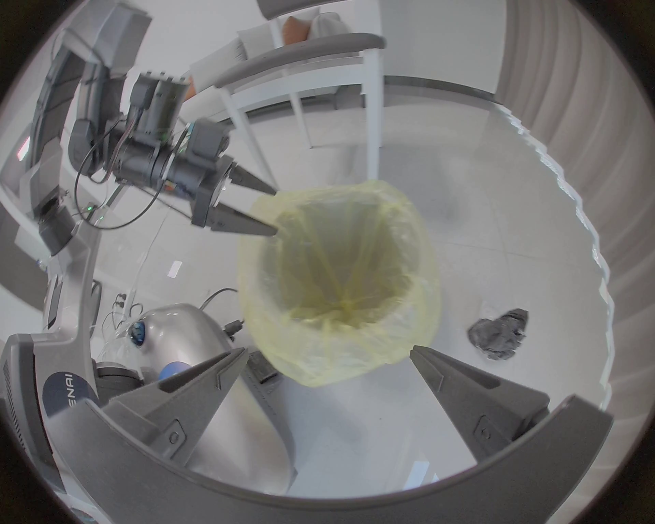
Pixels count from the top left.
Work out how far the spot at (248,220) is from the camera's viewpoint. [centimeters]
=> It's about 17.1 cm away.
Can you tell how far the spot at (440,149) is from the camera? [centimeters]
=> Approximately 62.9 cm.
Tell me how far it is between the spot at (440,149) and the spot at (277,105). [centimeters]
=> About 143.4 cm apart.
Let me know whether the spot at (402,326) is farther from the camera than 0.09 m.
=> yes
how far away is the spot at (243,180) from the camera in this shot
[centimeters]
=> It's 22.9 cm away.
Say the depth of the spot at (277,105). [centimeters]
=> I'd estimate 121.4 cm.
